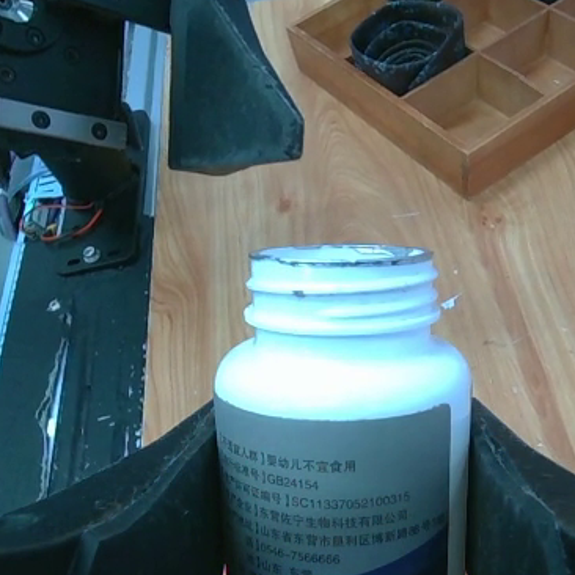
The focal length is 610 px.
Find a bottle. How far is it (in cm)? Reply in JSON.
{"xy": [343, 404], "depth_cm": 9.8}
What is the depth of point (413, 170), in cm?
51.4
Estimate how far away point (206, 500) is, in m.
0.11
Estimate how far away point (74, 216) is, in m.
0.54
